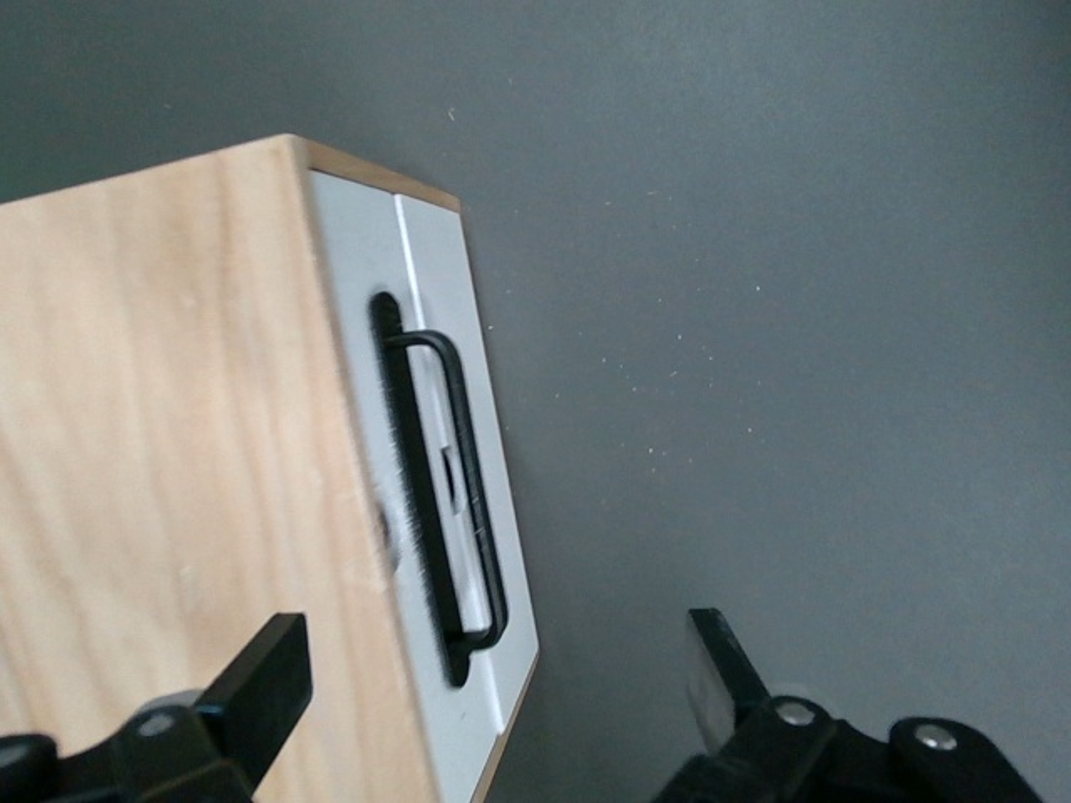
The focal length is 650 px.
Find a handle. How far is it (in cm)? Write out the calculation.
Position in the image: (462, 643)
Edge pixels: (415, 332), (482, 648)
Size in pixels = sqrt((482 - 415)^2 + (648 - 332)^2) = 323 px
True size ≈ 16.7 cm
Depth = focal length * true size / size in pixels = 650 * 16.7 / 323 = 33.6 cm
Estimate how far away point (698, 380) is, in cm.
44.7
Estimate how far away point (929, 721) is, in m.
0.101
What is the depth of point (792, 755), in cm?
9.5
